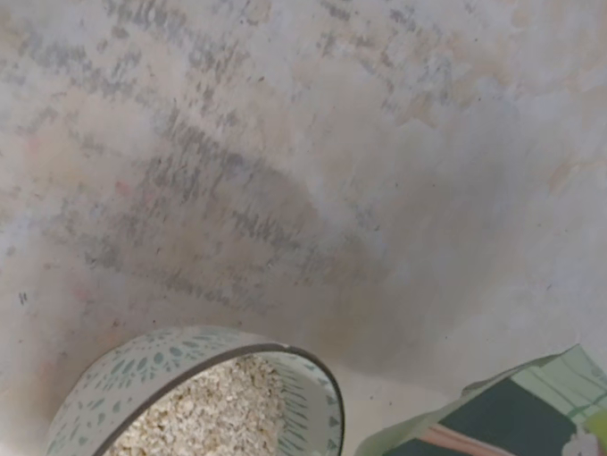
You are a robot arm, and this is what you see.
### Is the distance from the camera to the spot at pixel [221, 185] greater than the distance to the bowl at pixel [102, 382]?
yes

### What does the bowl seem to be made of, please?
It seems to be made of glazed ceramic.

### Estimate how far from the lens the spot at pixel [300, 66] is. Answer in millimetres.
225

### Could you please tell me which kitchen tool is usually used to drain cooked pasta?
A colander

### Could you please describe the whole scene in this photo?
A patterned bowl holding pale, oat-like flakes sits at the lower left, partly cut off by the bottom edge. Part of a green packet shows at the lower right. The rest of the view is a mottled, pale greyish-beige surface with soft shadows across it.

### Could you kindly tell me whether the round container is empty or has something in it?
It has something in it.

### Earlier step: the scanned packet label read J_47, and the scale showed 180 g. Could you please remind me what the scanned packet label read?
J_47

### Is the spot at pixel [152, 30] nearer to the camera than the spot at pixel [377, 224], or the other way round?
spot at pixel [152, 30]

